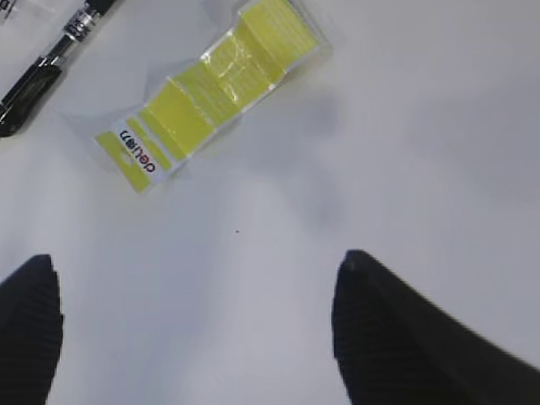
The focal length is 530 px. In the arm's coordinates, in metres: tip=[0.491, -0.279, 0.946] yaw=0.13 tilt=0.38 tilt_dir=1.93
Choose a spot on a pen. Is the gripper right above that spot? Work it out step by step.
Pen: pixel (17, 106)
Going straight down, the gripper lands at: (215, 187)
Error right in the picture ≈ -0.103 m
Error up in the picture ≈ 0.043 m
Picture right, in the arm's axes = (cos(yaw), sin(yaw)) = (cos(0.13), sin(0.13)) = (0.992, 0.130)
Picture up, in the arm's axes = (-sin(yaw), cos(yaw)) = (-0.130, 0.992)
Move = error right * picture right + error up * picture up = -0.103 * (0.992, 0.130) + 0.043 * (-0.130, 0.992) = (-0.108, 0.029) m
Target = tip + move = (0.491, -0.279) + (-0.108, 0.029) = (0.383, -0.250) m
Distance to move = sqrt((-0.108)^2 + 0.029^2) = 0.112 m
Lined up (within 0.02 m)? 0.112 >= 0.02, so no
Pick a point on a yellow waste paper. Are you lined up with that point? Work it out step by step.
Yellow waste paper: pixel (272, 39)
Going straight down, the gripper lands at: (215, 187)
Error right in the picture ≈ 0.028 m
Error up in the picture ≈ 0.074 m
Picture right, in the arm's axes = (cos(yaw), sin(yaw)) = (cos(0.13), sin(0.13)) = (0.992, 0.130)
Picture up, in the arm's axes = (-sin(yaw), cos(yaw)) = (-0.130, 0.992)
Move = error right * picture right + error up * picture up = 0.028 * (0.992, 0.130) + 0.074 * (-0.130, 0.992) = (0.018, 0.077) m
Target = tip + move = (0.491, -0.279) + (0.018, 0.077) = (0.509, -0.202) m
Distance to move = sqrt(0.018^2 + 0.077^2) = 0.079 m
Lined up (within 0.02 m)? 0.079 >= 0.02, so no
